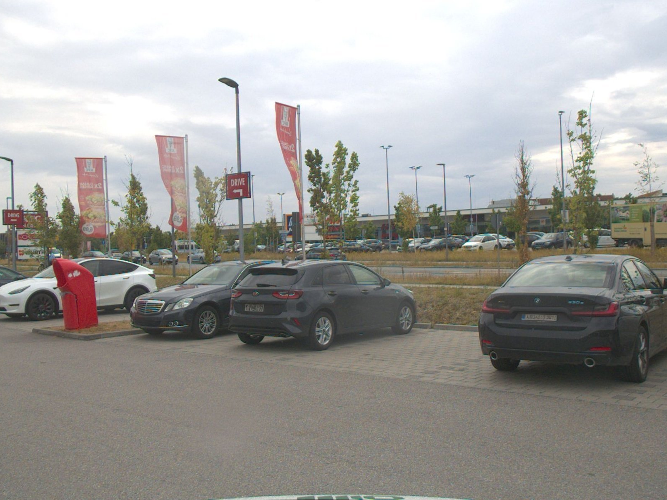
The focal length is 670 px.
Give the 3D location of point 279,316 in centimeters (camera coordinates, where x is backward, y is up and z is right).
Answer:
(-1095, -103, -88)

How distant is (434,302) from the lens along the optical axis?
2207cm

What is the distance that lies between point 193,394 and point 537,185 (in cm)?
2160

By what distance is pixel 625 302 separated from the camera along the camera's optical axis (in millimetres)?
7479

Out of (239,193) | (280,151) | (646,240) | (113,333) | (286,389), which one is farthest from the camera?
(646,240)

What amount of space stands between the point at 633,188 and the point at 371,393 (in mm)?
40476

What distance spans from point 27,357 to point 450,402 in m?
7.59

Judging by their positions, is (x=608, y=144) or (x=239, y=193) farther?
(x=239, y=193)

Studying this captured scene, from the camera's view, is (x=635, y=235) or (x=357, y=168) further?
(x=635, y=235)

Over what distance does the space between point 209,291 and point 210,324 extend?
2.03 feet

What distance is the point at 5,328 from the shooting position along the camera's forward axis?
16.2 m

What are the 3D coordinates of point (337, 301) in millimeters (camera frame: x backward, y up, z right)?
(-11501, -833, 55)

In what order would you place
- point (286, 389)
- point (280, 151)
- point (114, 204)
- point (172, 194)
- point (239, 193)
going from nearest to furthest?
point (286, 389) < point (239, 193) < point (280, 151) < point (172, 194) < point (114, 204)

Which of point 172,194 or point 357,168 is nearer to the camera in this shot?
point 357,168

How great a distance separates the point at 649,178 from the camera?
4311 cm

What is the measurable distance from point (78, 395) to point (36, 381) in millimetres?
1314

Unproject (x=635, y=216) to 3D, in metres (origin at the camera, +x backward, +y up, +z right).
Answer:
(-52.56, 2.50, 23.32)

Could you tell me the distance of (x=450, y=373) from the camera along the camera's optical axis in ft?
28.1

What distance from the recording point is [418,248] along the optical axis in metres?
56.9

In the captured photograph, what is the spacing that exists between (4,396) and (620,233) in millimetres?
53626

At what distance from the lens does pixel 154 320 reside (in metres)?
12.7

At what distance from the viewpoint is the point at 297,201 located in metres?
22.5

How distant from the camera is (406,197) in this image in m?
56.5
